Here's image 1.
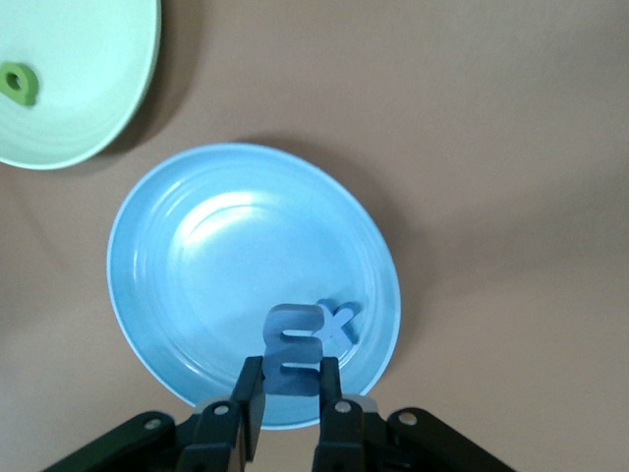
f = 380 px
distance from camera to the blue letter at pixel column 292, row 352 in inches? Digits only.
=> 5.9
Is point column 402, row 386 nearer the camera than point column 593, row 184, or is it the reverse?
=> point column 593, row 184
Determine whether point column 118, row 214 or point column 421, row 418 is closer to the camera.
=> point column 421, row 418
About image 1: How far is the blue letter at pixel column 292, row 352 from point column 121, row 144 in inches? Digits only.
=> 7.9
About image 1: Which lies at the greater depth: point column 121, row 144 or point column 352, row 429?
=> point column 121, row 144
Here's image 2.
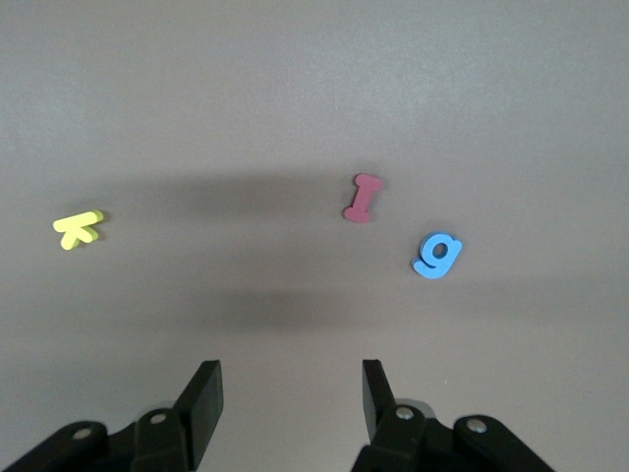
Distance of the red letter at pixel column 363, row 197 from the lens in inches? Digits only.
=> 9.8
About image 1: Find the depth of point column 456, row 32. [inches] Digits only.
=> 7.9
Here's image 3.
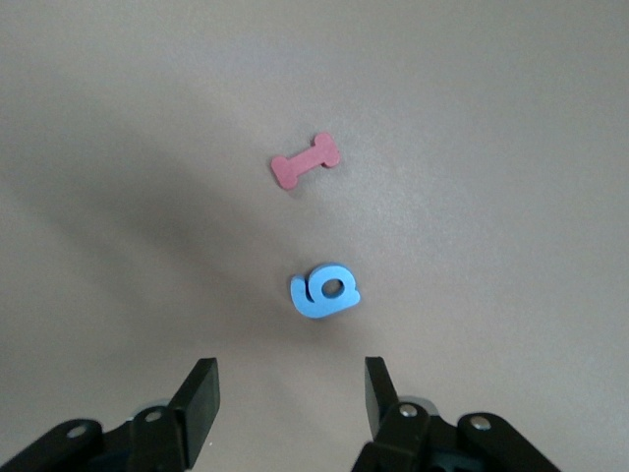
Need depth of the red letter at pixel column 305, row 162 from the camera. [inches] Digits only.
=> 7.0
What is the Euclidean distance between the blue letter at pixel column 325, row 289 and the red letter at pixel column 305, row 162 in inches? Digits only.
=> 2.5
